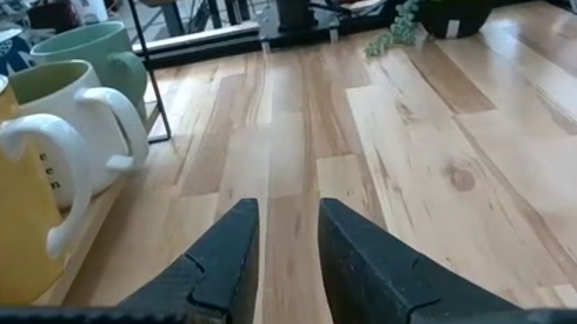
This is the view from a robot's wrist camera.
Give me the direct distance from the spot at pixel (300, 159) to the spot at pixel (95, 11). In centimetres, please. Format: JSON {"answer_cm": 472.0}
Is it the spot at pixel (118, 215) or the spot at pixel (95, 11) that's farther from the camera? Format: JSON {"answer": "spot at pixel (95, 11)"}
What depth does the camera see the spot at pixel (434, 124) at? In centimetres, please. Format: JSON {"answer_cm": 43.1}
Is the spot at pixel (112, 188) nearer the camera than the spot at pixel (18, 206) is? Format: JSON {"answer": false}
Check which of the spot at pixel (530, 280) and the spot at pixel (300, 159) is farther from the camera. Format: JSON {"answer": "spot at pixel (300, 159)"}
